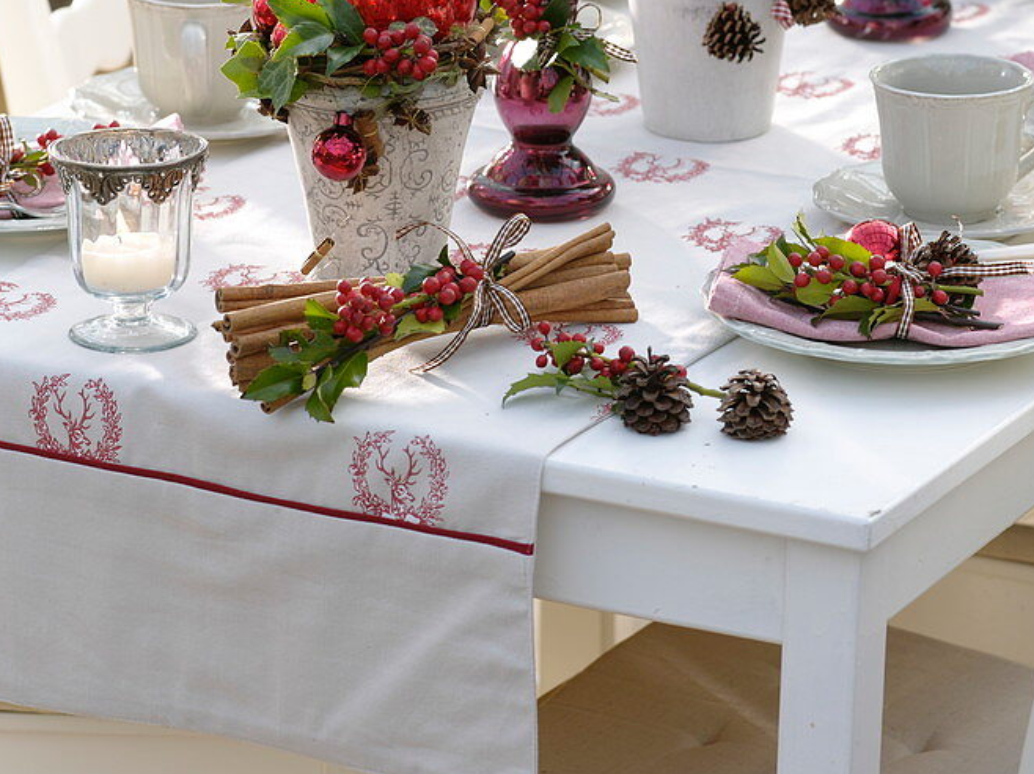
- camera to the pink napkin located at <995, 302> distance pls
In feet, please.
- Estimated at 6.4 feet.
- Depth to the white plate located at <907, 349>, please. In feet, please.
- Looks like 6.3 feet.
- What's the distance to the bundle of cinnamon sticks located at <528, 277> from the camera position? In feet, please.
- 6.4 feet or so.
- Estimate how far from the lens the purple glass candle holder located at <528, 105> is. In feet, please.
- 6.9 feet, roughly.
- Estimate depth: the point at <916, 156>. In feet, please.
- The camera is 6.8 feet from the point at <916, 156>.
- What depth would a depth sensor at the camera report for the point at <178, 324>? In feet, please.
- About 6.4 feet.
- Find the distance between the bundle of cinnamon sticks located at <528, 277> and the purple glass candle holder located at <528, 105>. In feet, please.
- Straight line: 0.6 feet.
